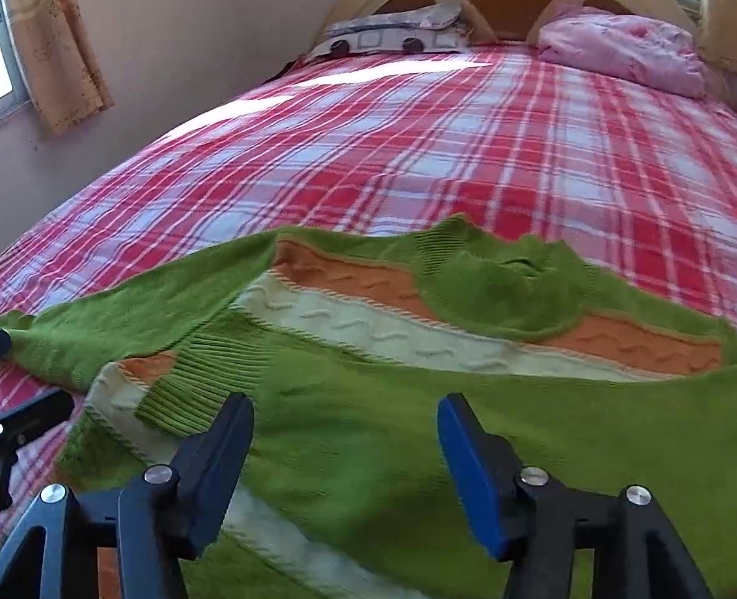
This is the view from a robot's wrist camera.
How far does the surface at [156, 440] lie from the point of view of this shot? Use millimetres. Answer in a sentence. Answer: That's 182 millimetres.
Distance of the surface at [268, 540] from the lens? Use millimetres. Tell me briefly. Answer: 139 millimetres or so.
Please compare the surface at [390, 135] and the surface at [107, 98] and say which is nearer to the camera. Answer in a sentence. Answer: The closer one is the surface at [390, 135].
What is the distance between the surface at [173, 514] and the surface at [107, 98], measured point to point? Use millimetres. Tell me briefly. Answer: 1645 millimetres
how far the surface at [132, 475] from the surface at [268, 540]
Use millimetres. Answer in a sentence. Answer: The distance is about 97 millimetres.
